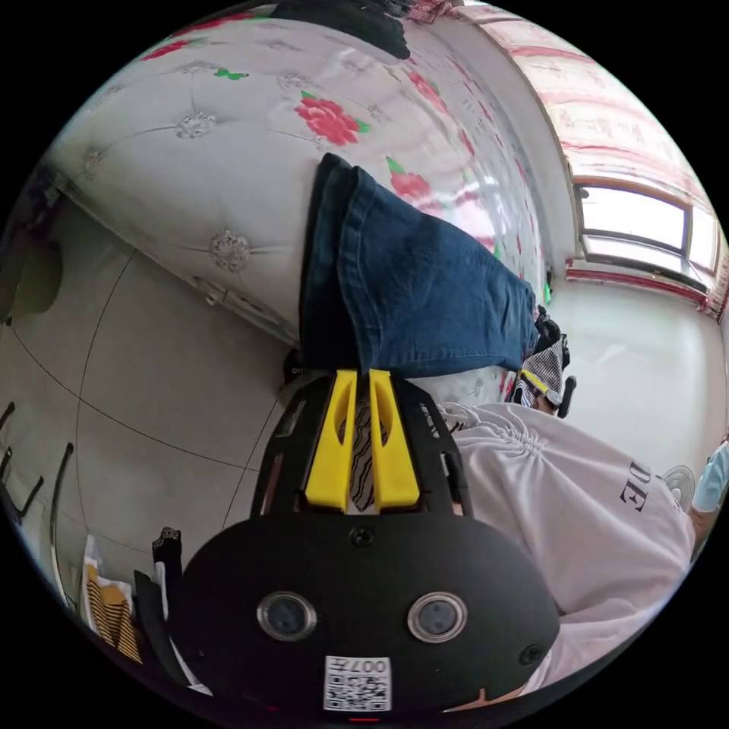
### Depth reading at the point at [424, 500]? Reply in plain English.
The depth is 2.4 inches.

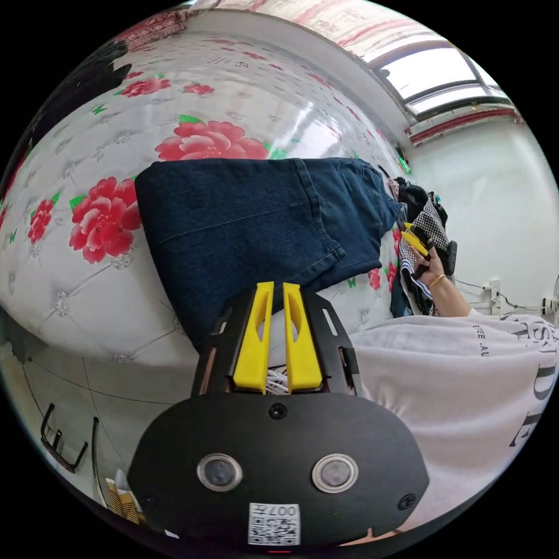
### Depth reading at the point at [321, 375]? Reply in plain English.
The depth is 2.5 inches.

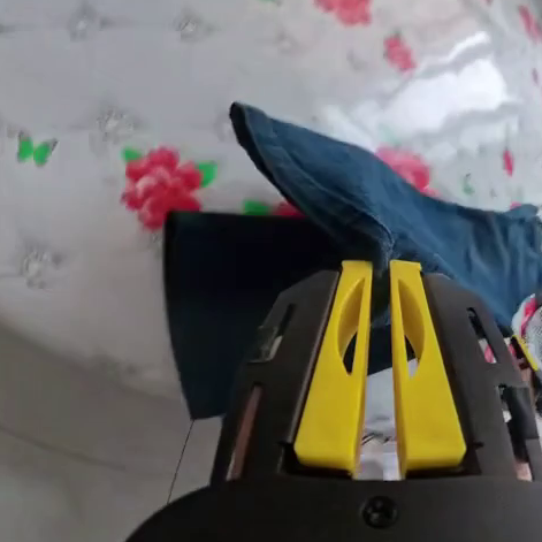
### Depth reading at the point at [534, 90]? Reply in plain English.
The depth is 34.6 inches.

